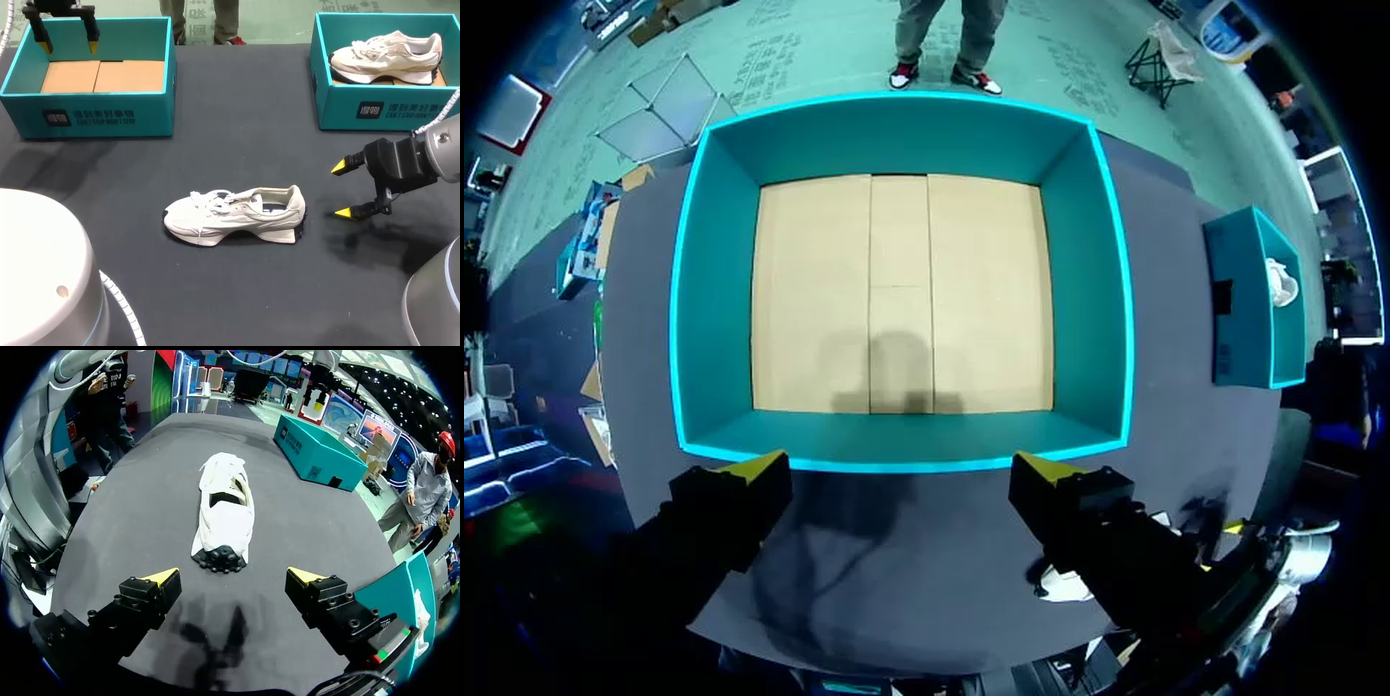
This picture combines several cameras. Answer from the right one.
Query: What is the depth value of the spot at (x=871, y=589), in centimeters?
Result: 34.0 centimeters.
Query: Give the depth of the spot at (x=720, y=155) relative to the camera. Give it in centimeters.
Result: 20.3 centimeters.
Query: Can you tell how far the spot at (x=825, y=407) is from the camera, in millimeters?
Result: Maybe 324 millimeters.
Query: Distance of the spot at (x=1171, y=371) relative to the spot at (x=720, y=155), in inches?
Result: It's about 25.1 inches.
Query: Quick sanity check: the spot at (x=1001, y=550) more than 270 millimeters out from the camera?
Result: Yes.
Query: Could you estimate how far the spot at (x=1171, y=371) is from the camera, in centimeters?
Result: The spot at (x=1171, y=371) sits about 35.0 centimeters away.
